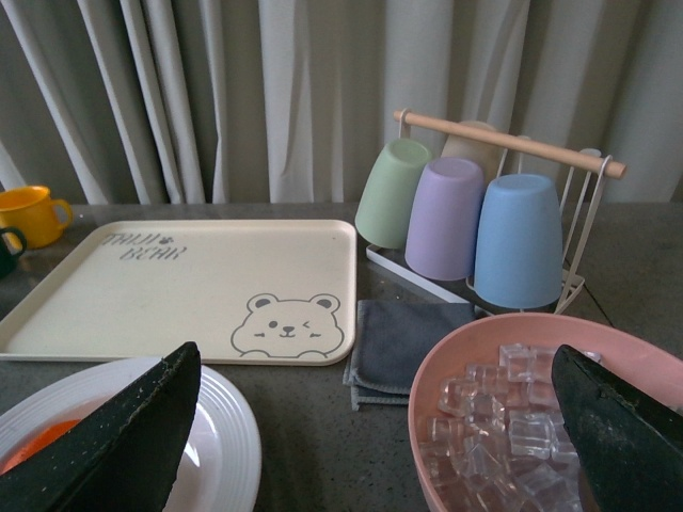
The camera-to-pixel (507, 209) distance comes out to 34.6 centimetres.
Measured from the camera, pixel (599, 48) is 54.3 centimetres away.
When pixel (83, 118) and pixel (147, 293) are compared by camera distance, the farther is pixel (83, 118).
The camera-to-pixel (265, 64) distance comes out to 55.9 centimetres.
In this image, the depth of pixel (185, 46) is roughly 56.4 centimetres.
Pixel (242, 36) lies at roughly 55.8 centimetres from the camera.
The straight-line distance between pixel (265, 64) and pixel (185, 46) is 11.2 centimetres.
